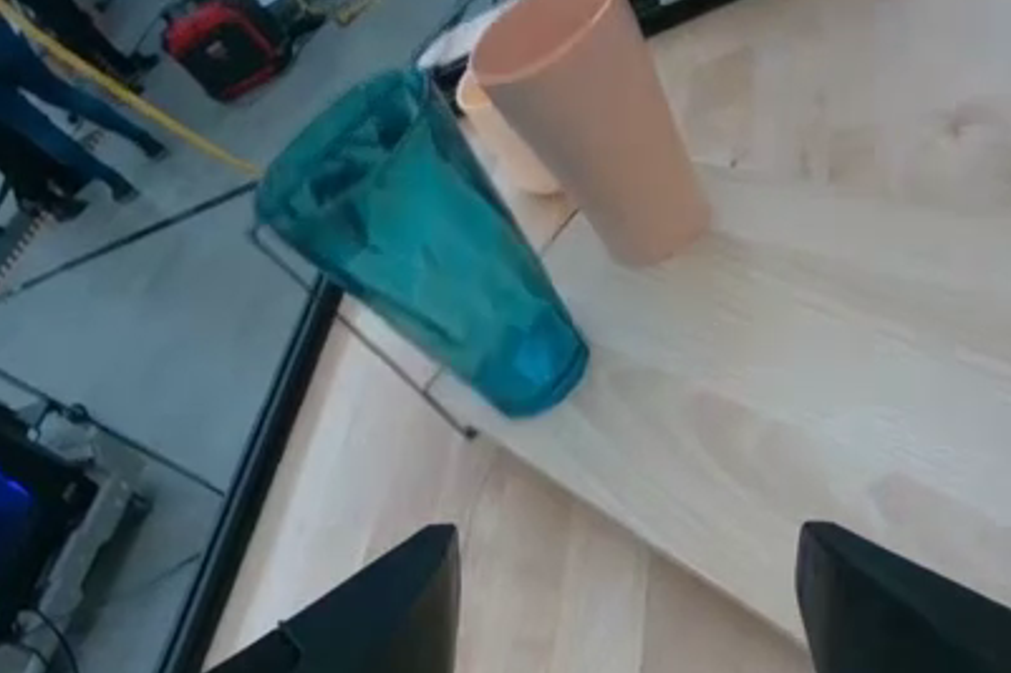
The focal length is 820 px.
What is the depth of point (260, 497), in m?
0.565
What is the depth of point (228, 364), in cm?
246.6
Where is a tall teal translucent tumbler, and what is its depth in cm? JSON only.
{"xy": [376, 197], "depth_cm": 29.9}
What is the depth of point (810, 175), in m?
0.475
